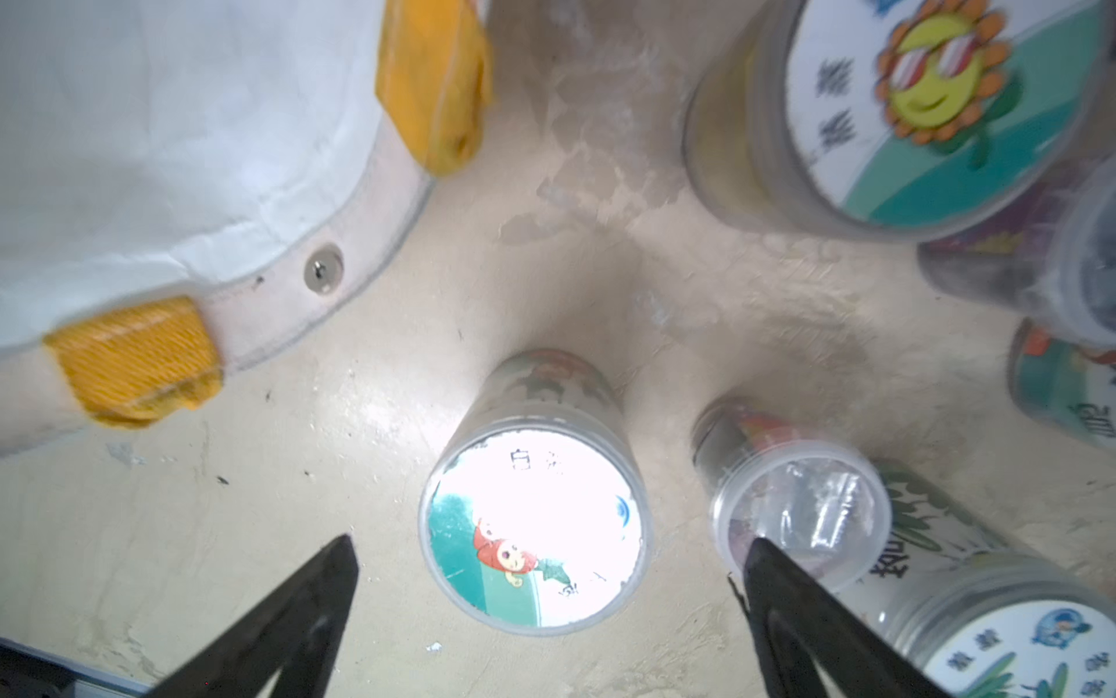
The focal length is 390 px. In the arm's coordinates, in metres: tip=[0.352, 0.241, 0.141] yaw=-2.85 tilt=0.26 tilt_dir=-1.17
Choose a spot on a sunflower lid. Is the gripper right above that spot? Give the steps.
Sunflower lid: at (939, 95)
Going straight down, the gripper lands at: (557, 477)
Gap right in the image ≈ 0.098 m
Gap up in the image ≈ 0.108 m
Image right, in the arm's axes = (cos(yaw), sin(yaw)) = (cos(-2.85), sin(-2.85)) = (-0.958, -0.287)
Image up, in the arm's axes = (-sin(yaw), cos(yaw)) = (0.287, -0.958)
Move = gap right × image right + gap up × image up = 0.098 × (-0.958, -0.287) + 0.108 × (0.287, -0.958) = (-0.063, -0.132) m
Target = tip + move = (0.352, 0.241) + (-0.063, -0.132) = (0.289, 0.109) m
Length of the move = √((-0.063)² + (-0.132)²) = 0.146 m
Lined up (within 0.02 m)? 0.146 ≥ 0.02, so no
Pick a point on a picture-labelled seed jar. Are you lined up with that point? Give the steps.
Picture-labelled seed jar: at (532, 510)
Going straight down, the gripper lands at: (557, 477)
Gap right in the image ≈ -0.008 m
Gap up in the image ≈ -0.012 m
Image right, in the arm's axes = (cos(yaw), sin(yaw)) = (cos(-2.85), sin(-2.85)) = (-0.958, -0.287)
Image up, in the arm's axes = (-sin(yaw), cos(yaw)) = (0.287, -0.958)
Move = gap right × image right + gap up × image up = -0.008 × (-0.958, -0.287) + (-0.012) × (0.287, -0.958) = (0.004, 0.014) m
Target = tip + move = (0.352, 0.241) + (0.004, 0.014) = (0.356, 0.255) m
Length of the move = √(0.004² + 0.014²) = 0.015 m
Lined up (within 0.02 m)? 0.015 < 0.02, so yes
